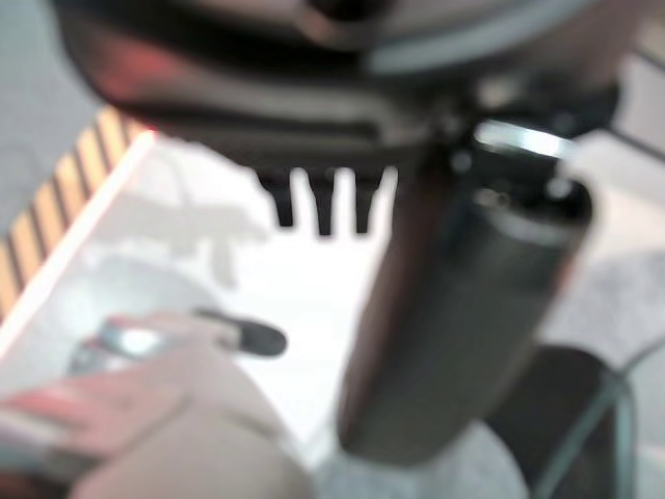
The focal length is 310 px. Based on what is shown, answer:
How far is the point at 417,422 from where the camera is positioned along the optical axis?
0.119m

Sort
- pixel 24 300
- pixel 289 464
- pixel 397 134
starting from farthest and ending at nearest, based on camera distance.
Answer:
1. pixel 24 300
2. pixel 289 464
3. pixel 397 134

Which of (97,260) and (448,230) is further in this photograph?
(97,260)

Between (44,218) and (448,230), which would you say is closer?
(448,230)

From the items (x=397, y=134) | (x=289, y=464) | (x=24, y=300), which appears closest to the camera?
(x=397, y=134)

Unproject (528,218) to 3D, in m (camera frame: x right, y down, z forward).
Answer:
(0.039, -0.009, 0.069)

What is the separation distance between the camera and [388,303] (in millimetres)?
99

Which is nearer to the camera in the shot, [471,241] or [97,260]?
[471,241]

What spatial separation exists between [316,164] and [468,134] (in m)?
0.039

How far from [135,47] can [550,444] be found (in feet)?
1.710

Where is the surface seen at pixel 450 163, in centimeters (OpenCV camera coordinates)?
(2.4, -2.3, 7.3)

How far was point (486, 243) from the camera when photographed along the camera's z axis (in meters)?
0.073

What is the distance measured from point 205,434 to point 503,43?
104 millimetres

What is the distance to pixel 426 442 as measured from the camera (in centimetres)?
12.5

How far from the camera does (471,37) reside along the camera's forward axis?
4.3 cm

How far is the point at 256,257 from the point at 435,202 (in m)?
0.561

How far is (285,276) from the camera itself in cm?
61.3

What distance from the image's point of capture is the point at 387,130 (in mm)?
63

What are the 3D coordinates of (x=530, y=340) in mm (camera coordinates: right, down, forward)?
(51, 22, 89)

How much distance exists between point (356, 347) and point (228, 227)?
0.539 m

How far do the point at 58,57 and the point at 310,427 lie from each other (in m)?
0.819

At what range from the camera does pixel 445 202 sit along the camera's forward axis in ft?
0.248

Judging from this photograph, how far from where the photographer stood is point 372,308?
0.352ft
